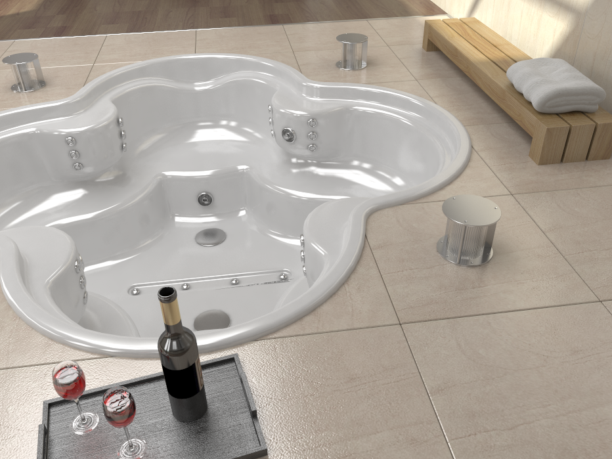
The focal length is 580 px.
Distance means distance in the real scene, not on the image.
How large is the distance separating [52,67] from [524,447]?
270cm

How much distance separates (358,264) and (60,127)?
152 cm

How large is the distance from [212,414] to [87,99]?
185cm

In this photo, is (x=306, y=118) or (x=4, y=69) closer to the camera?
(x=306, y=118)

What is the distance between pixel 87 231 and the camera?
2506 millimetres

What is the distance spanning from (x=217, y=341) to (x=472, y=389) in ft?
1.83

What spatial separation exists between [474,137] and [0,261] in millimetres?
1617

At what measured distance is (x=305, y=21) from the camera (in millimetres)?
3433

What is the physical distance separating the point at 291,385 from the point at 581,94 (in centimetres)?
141

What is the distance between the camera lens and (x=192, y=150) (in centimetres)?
296

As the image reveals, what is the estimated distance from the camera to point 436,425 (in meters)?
1.13

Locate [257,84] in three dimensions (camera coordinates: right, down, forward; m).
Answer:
(-0.24, -0.71, 2.85)

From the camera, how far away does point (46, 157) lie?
2461 mm

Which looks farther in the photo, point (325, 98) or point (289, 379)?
point (325, 98)

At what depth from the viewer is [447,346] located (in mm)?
1303

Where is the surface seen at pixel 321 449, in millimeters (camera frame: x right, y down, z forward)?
(29, 413, 1094)

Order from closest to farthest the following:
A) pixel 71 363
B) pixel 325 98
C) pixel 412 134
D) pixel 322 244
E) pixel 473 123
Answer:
pixel 71 363
pixel 322 244
pixel 473 123
pixel 412 134
pixel 325 98

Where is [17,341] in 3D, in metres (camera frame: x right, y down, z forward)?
(-0.66, 0.26, 1.33)

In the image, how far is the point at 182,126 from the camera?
9.90 ft

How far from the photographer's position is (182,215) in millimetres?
2870

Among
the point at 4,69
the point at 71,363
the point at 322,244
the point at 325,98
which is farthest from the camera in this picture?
the point at 4,69

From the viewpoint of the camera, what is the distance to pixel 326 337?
52.4 inches

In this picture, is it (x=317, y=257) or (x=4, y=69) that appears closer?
(x=317, y=257)
